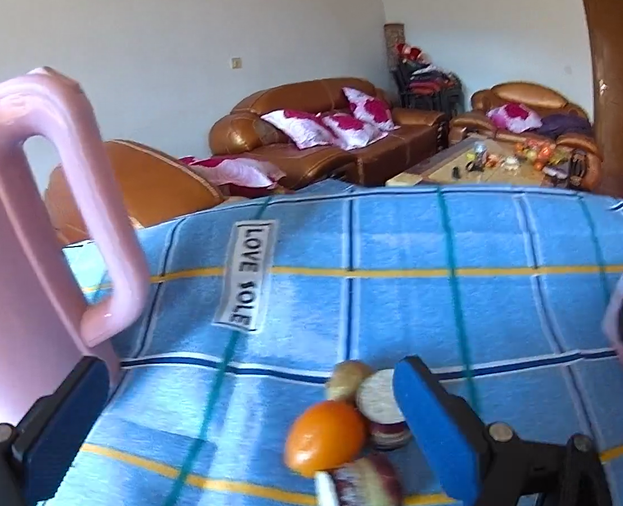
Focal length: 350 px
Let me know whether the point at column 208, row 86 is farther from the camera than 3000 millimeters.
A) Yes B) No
B)
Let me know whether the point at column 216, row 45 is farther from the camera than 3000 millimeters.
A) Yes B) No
B)
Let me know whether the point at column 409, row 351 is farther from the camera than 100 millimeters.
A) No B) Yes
B)
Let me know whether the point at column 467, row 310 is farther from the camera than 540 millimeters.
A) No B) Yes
A)
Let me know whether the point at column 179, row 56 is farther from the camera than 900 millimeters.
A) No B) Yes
B)
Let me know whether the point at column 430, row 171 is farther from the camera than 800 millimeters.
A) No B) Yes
B)
